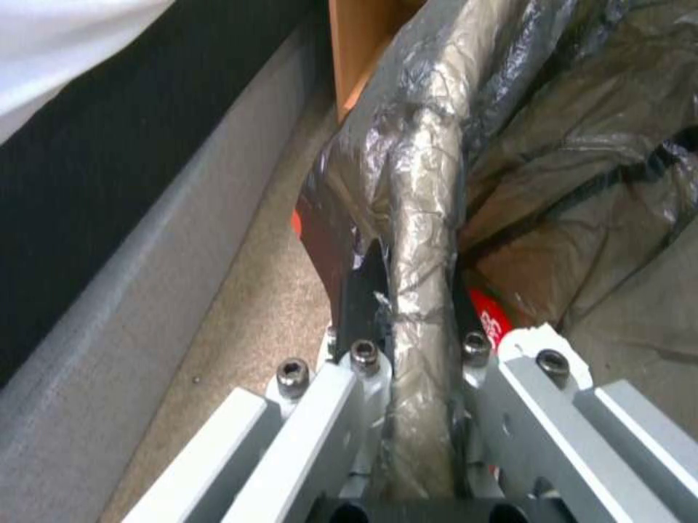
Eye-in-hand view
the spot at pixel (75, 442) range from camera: 37.8 cm
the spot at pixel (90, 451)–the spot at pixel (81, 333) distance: 12.0 cm
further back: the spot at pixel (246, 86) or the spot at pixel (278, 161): the spot at pixel (278, 161)
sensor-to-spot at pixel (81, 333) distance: 35.6 cm
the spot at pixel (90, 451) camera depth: 40.2 cm
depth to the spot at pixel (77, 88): 29.5 cm
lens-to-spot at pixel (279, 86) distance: 60.8 cm
